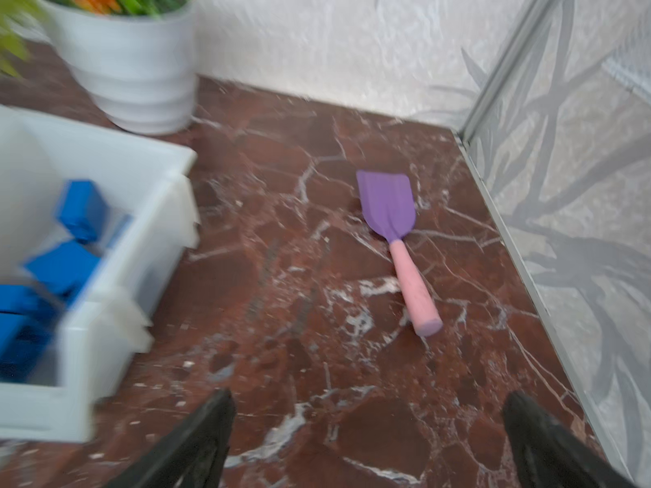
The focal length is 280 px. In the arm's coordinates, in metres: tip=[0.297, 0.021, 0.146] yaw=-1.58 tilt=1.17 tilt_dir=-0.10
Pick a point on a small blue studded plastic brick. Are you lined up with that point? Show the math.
Small blue studded plastic brick: at (83, 212)
Going straight down, the gripper lands at: (321, 449)
Offset right in the picture ~ -0.204 m
Offset up in the picture ~ 0.138 m
Picture right, in the arm's axes = (cos(yaw), sin(yaw)) = (cos(-1.58), sin(-1.58)) = (-0.009, -1.000)
Picture up, in the arm's axes = (-sin(yaw), cos(yaw)) = (1.000, -0.009)
Move = offset right * picture right + offset up * picture up = -0.204 * (-0.009, -1.000) + 0.138 * (1.000, -0.009) = (0.140, 0.203) m
Target = tip + move = (0.297, 0.021) + (0.140, 0.203) = (0.437, 0.224) m
Distance to move = sqrt(0.140**2 + 0.203**2) = 0.247 m
Lined up (within 0.02 m)? 0.247 >= 0.02, so no
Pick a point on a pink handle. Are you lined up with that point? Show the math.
Pink handle: at (422, 309)
Going straight down, the gripper lands at: (321, 449)
Offset right in the picture ~ 0.078 m
Offset up in the picture ~ 0.096 m
Picture right, in the arm's axes = (cos(yaw), sin(yaw)) = (cos(-1.58), sin(-1.58)) = (-0.009, -1.000)
Picture up, in the arm's axes = (-sin(yaw), cos(yaw)) = (1.000, -0.009)
Move = offset right * picture right + offset up * picture up = 0.078 * (-0.009, -1.000) + 0.096 * (1.000, -0.009) = (0.095, -0.079) m
Target = tip + move = (0.297, 0.021) + (0.095, -0.079) = (0.392, -0.058) m
Distance to move = sqrt(0.095**2 + (-0.079)**2) = 0.124 m
Lined up (within 0.02 m)? 0.124 >= 0.02, so no
